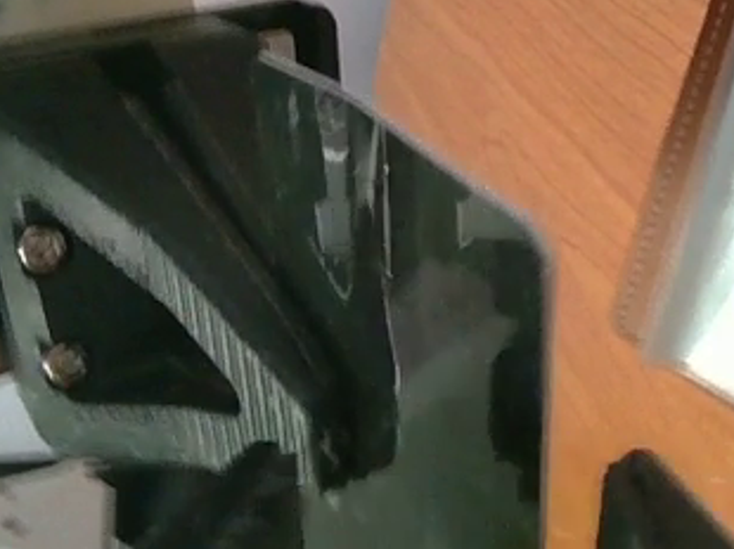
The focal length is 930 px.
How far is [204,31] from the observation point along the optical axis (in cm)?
16.2

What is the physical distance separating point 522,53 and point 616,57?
0.272 feet

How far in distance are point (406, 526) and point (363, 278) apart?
0.095 ft

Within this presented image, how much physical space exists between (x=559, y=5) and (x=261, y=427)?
10.35 inches

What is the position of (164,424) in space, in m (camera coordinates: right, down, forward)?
(-0.029, 0.021, 0.140)

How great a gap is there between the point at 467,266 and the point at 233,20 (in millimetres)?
112

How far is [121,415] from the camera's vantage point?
0.15 m

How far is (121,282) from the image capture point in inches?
6.08

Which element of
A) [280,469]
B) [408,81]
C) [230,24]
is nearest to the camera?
[280,469]

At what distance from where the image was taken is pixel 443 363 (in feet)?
0.31

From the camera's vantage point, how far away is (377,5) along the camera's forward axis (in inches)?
25.05

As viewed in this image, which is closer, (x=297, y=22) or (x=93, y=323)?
(x=93, y=323)

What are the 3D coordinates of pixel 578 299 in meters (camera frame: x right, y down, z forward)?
(0.074, 0.009, 0.321)

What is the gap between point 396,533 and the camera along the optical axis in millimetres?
112

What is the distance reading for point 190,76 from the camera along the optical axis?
0.15 metres

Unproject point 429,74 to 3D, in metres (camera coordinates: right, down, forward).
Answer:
(0.034, -0.109, 0.498)

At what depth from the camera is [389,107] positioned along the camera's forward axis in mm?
574

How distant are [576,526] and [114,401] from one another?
0.703ft

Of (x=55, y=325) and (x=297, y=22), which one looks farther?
(x=297, y=22)

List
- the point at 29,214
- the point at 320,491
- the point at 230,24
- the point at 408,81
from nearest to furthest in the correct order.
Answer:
the point at 320,491 < the point at 29,214 < the point at 230,24 < the point at 408,81

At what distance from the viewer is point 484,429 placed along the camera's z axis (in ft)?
0.29

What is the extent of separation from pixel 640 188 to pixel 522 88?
10.6cm

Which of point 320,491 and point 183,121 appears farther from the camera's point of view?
point 183,121
